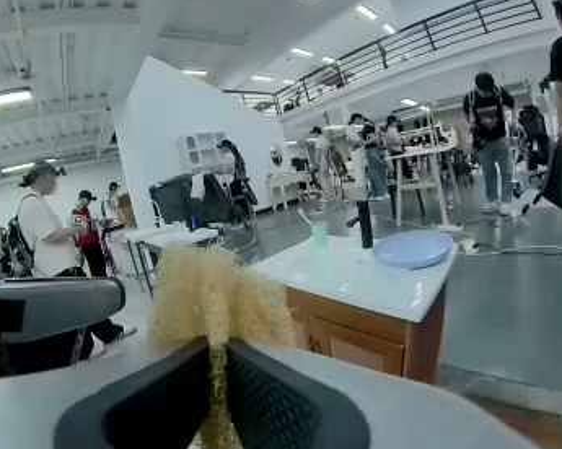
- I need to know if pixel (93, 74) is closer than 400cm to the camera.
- yes
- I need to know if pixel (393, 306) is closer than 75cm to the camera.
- yes
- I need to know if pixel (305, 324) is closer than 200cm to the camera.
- yes
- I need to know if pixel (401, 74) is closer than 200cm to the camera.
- no
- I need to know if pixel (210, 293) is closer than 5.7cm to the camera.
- no
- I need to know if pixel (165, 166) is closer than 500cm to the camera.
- yes
